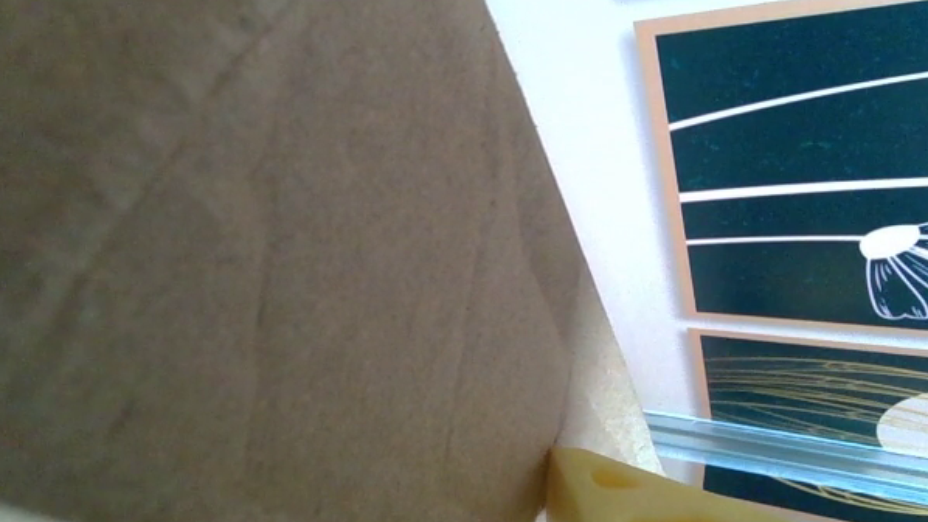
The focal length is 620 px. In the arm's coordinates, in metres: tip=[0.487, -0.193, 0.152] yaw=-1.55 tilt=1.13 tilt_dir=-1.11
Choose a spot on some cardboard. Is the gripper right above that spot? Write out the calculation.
Cardboard: at (266, 269)
Where the gripper would land: (446, 477)
Error right in the image ~ -0.034 m
Error up in the image ~ 0.035 m
Image right, in the arm's axes = (cos(yaw), sin(yaw)) = (cos(-1.55), sin(-1.55)) = (0.021, -1.000)
Image up, in the arm's axes = (-sin(yaw), cos(yaw)) = (1.000, 0.021)
Move = error right * image right + error up * image up = -0.034 * (0.021, -1.000) + 0.035 * (1.000, 0.021) = (0.034, 0.035) m
New position = tip + move = (0.487, -0.193) + (0.034, 0.035) = (0.521, -0.158) m
Distance to move = sqrt(0.034**2 + 0.035**2) = 0.049 m
Lined up (within 0.02 m)? 0.049 >= 0.02, so no
